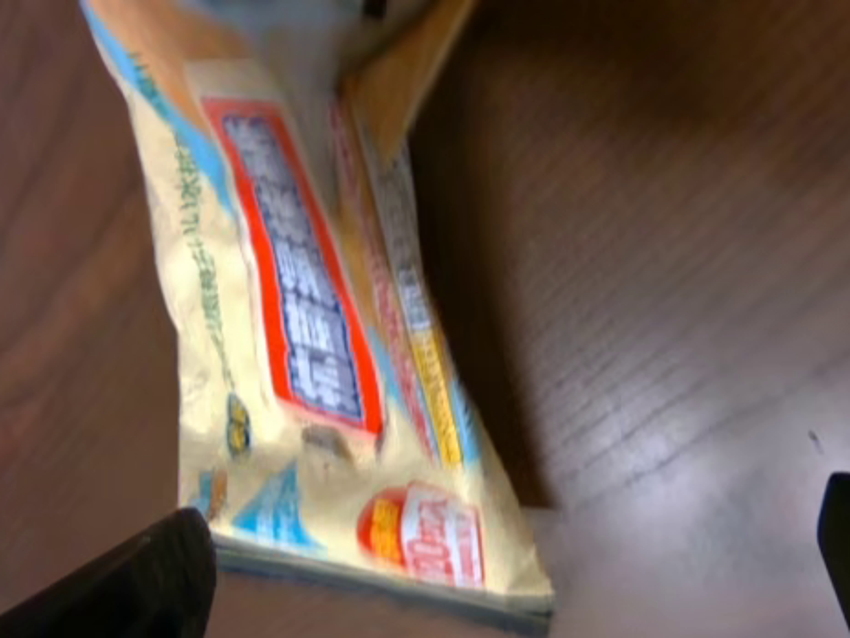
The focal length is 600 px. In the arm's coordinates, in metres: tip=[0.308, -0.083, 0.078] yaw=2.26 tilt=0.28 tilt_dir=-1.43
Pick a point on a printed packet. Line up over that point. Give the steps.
Printed packet: pixel (343, 479)
Spot straight below the gripper: (572, 363)
Gap right in the image ≈ -0.057 m
Gap up in the image ≈ -0.025 m
Image right, in the arm's axes = (cos(yaw), sin(yaw)) = (cos(2.26), sin(2.26)) = (-0.636, 0.772)
Image up, in the arm's axes = (-sin(yaw), cos(yaw)) = (-0.772, -0.636)
Move = gap right × image right + gap up × image up = -0.057 × (-0.636, 0.772) + (-0.025) × (-0.772, -0.636) = (0.056, -0.028) m
New position = tip + move = (0.308, -0.083) + (0.056, -0.028) = (0.364, -0.111) m
Distance to move = √(0.056² + (-0.028)²) = 0.063 m
Already lined up (within 0.02 m)? 0.063 ≥ 0.02, so no
